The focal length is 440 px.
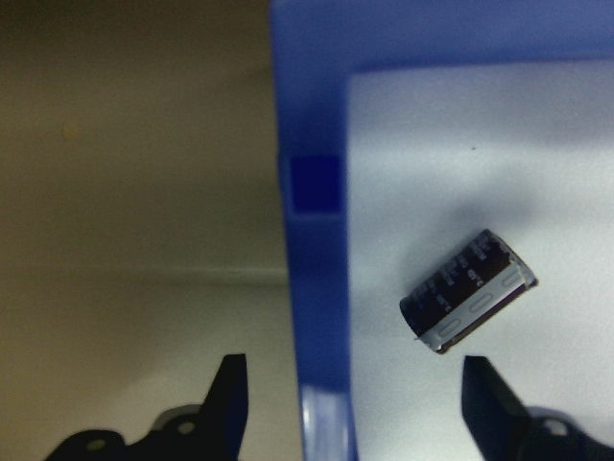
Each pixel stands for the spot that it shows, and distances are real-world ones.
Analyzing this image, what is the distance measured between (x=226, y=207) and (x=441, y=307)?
0.345 feet

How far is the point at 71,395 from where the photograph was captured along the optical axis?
245 millimetres

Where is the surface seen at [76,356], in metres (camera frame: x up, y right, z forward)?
(-0.067, -0.125, 0.236)

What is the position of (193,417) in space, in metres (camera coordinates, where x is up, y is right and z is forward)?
(-0.046, -0.029, 0.110)

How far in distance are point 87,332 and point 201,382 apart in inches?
2.55

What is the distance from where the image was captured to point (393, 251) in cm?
19.8

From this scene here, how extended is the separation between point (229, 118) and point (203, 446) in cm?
13.7

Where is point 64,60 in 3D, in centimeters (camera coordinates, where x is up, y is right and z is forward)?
(7.1, -10.3, 18.6)

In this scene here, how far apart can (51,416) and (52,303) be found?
2.95 inches

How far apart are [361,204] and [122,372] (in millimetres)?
159

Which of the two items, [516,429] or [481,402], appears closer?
[516,429]

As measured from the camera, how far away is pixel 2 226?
0.211m

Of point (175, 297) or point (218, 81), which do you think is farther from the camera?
point (175, 297)

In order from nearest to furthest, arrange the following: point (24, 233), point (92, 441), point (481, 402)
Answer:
point (92, 441) → point (481, 402) → point (24, 233)

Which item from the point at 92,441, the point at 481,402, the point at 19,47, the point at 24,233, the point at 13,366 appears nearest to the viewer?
the point at 92,441

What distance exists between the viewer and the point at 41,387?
0.800 ft

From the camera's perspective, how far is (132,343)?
0.233 metres

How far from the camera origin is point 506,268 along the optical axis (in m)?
0.171

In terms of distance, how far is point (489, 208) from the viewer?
192mm

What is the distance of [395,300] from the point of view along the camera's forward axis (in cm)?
20.6

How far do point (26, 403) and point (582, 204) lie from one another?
0.996ft

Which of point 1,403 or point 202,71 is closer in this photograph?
point 202,71

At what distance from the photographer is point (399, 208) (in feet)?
0.627
